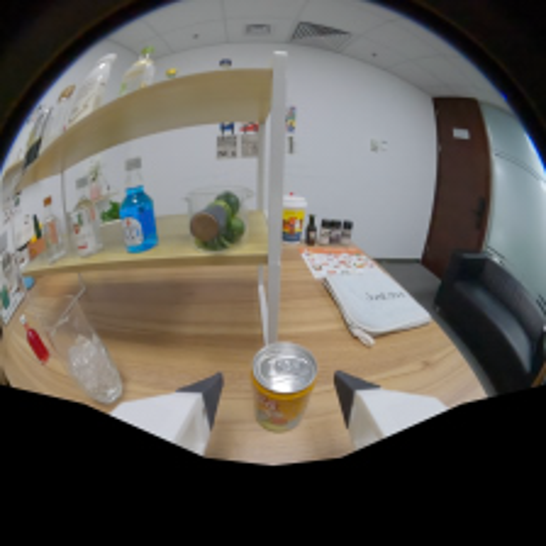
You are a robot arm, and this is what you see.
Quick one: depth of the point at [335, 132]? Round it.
5 ft.
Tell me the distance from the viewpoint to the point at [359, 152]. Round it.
6 ft.
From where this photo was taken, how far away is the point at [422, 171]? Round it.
6 ft.
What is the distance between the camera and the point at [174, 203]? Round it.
6 ft.
